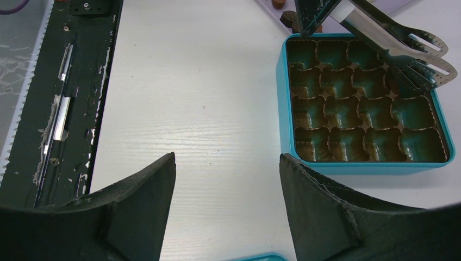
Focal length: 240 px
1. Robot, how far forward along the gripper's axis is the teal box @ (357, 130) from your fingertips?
10.3 cm.
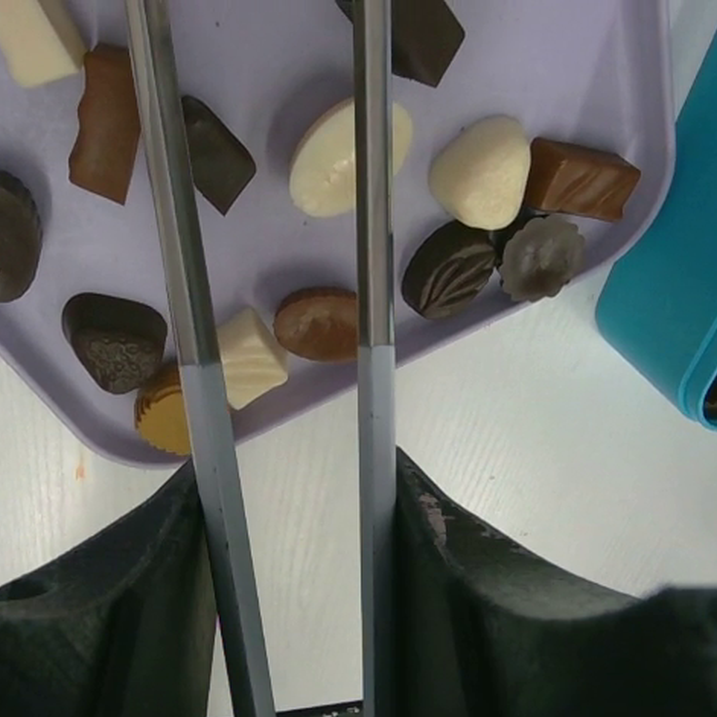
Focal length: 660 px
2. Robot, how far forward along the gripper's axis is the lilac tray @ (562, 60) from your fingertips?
11.5 cm.
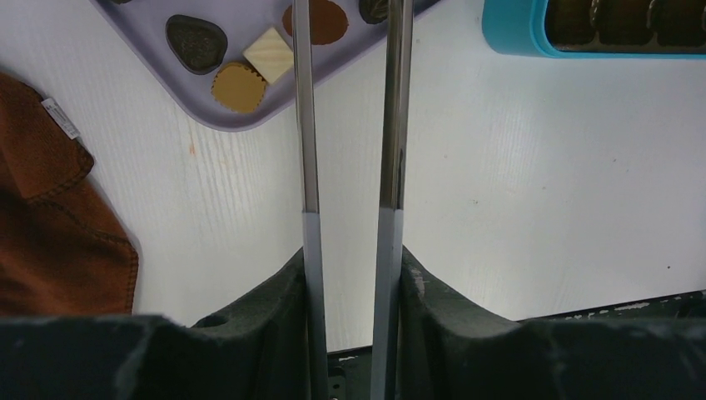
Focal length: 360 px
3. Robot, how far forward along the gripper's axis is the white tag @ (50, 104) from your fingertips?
9.5 cm.
